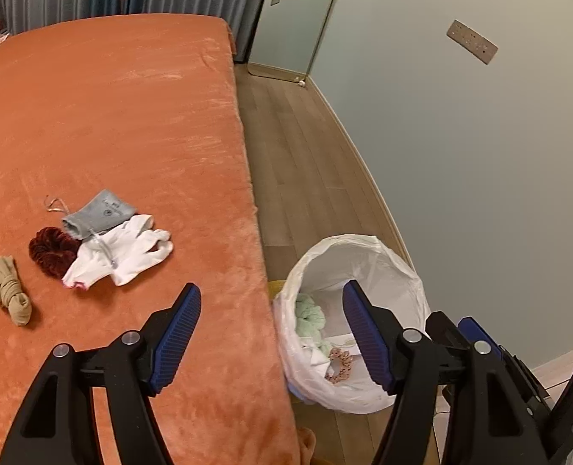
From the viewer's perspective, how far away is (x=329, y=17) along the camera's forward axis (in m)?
1.427

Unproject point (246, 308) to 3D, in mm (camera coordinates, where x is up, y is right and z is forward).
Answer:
(-94, -48, 311)

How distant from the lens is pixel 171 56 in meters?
0.596

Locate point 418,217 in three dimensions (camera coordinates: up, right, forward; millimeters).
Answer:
(59, 569, 1024)

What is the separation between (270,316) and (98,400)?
240mm

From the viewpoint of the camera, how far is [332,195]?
121.6 cm

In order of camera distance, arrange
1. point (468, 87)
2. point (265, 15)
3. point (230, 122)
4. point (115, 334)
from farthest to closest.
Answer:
point (265, 15)
point (468, 87)
point (230, 122)
point (115, 334)

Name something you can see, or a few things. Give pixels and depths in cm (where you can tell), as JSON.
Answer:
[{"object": "grey pouch", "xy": [99, 214], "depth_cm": 29.6}, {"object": "bed", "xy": [108, 119], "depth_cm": 39.3}, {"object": "dark red scrunchie", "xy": [51, 252], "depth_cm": 22.9}, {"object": "pinkish scrunchie", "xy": [340, 364], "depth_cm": 43.1}, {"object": "white glove", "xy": [120, 256], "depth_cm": 26.5}, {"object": "knotted tan stocking", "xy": [8, 294]}]

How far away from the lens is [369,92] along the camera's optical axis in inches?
48.18

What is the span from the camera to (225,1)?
119.7cm

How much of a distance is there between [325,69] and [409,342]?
193.3 centimetres

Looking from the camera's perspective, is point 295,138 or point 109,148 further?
point 295,138

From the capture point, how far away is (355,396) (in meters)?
0.250

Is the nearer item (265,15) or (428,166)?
(428,166)

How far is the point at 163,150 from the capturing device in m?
0.394

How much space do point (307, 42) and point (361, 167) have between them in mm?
1152

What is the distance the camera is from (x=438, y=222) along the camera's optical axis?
92.0 centimetres

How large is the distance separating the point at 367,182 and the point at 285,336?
117.3cm
